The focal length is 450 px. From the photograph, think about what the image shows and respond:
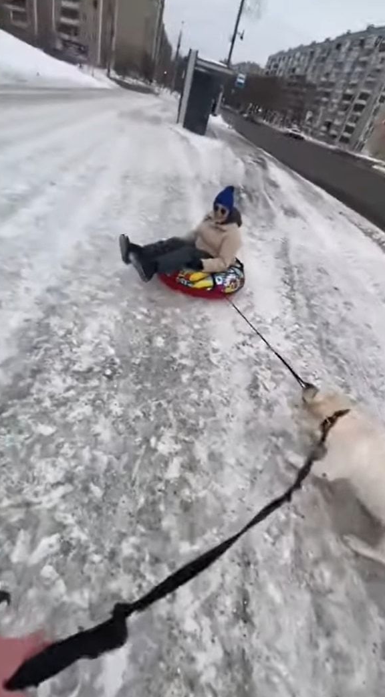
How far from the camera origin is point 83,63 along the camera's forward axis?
1841 inches

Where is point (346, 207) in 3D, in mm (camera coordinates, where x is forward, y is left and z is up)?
(11175, -3802, 3487)

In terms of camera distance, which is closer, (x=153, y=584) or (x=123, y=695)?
(x=123, y=695)

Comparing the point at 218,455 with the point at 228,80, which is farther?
the point at 228,80

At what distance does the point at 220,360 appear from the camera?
3.91 m

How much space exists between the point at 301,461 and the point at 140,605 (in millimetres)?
1443

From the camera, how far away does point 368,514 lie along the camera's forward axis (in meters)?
2.68

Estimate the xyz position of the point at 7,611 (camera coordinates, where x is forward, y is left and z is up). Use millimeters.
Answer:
(1880, 773, -1097)

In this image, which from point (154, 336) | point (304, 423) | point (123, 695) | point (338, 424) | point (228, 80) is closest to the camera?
point (123, 695)

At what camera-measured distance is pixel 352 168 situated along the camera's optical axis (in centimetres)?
2362

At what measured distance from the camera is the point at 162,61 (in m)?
77.2

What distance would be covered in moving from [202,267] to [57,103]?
41.0 feet

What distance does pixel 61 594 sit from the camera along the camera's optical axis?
6.52 feet

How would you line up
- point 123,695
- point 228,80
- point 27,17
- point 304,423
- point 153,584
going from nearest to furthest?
point 123,695 → point 153,584 → point 304,423 → point 228,80 → point 27,17

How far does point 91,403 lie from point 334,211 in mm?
8691

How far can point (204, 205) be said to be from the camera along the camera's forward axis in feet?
24.7

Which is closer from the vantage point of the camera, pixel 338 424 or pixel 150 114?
pixel 338 424

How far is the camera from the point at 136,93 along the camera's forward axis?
3454cm

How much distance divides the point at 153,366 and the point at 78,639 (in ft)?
6.62

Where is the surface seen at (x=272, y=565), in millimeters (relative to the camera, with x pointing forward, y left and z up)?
(2369, -421, -1143)

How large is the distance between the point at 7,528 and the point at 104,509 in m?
0.48

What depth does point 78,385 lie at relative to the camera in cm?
314

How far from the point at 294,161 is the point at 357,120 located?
73.4 metres
